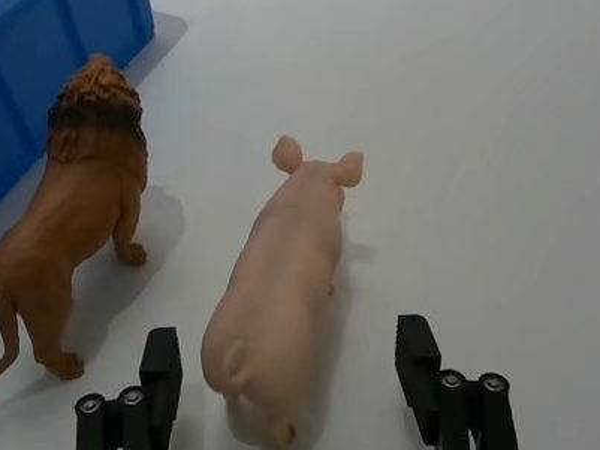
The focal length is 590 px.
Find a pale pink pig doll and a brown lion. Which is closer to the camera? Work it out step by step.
Pale pink pig doll: at (259, 350), depth ≈ 15.0 cm
Brown lion: at (86, 204), depth ≈ 18.1 cm
Depths: 15.0 < 18.1
Answer: pale pink pig doll
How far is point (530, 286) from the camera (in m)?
0.209
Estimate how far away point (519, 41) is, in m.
0.309
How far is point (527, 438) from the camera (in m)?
0.174
